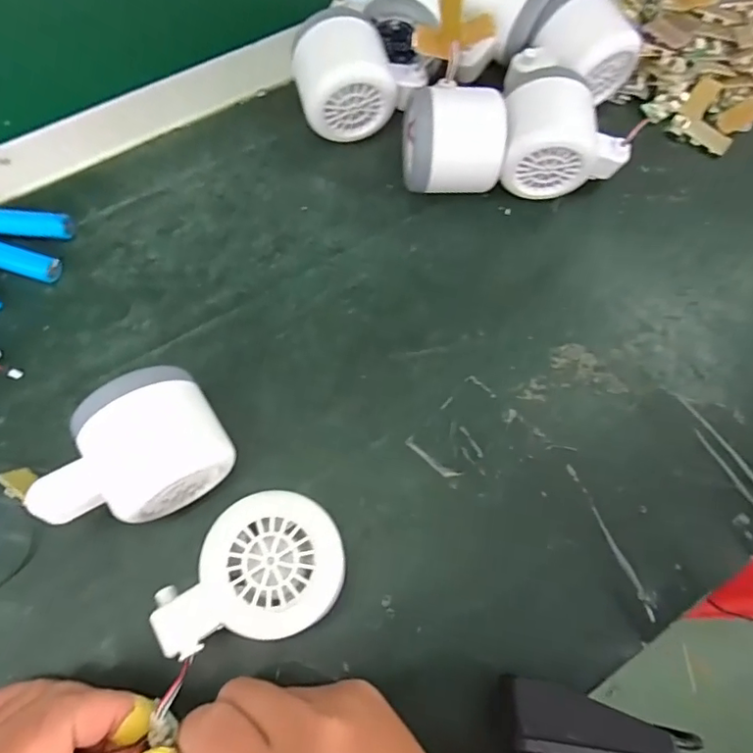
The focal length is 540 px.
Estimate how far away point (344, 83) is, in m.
0.321
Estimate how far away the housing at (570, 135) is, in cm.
33.5
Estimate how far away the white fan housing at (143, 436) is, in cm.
26.1
